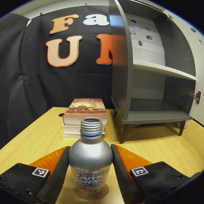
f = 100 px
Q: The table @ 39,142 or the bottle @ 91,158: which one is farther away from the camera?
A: the table
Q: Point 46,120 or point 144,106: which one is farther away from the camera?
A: point 46,120
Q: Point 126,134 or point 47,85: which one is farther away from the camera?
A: point 47,85
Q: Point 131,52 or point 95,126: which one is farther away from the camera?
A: point 131,52
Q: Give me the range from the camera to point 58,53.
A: 61.8 cm
